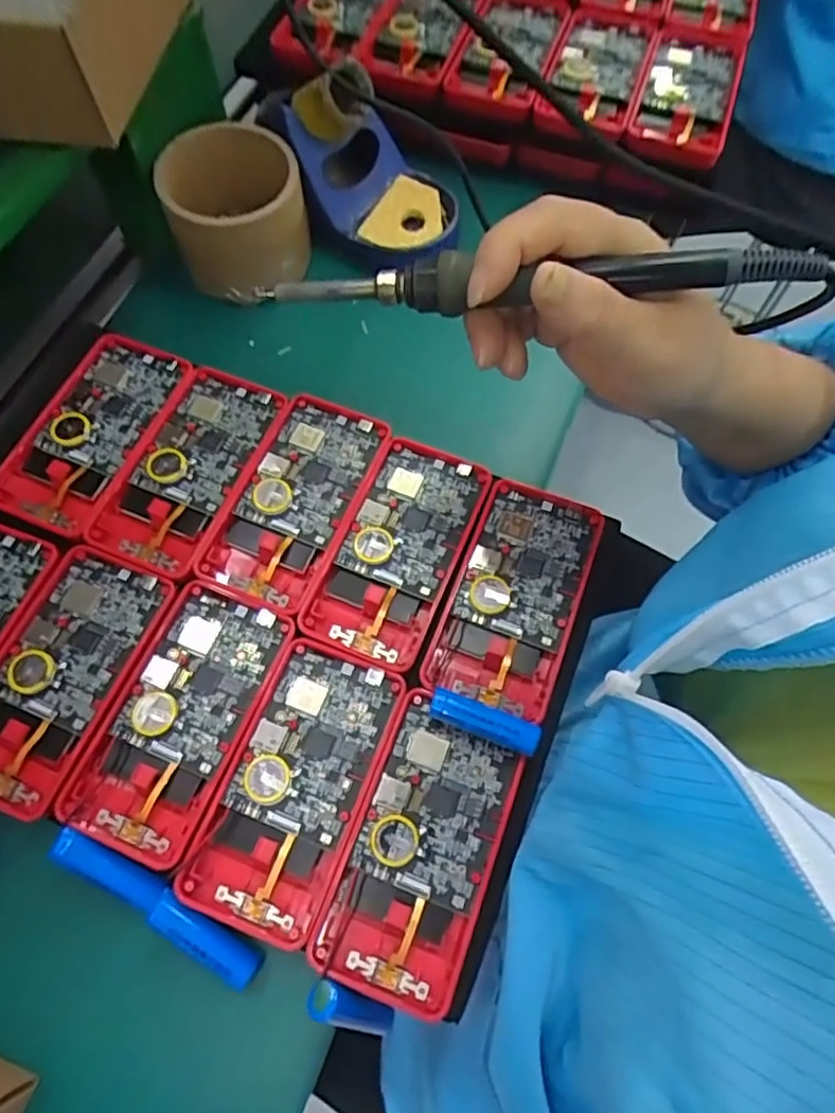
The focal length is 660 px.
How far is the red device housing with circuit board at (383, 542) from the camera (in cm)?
34.5
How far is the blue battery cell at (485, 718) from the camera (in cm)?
30.3
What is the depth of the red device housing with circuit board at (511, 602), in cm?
33.6
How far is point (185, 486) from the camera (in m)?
0.357
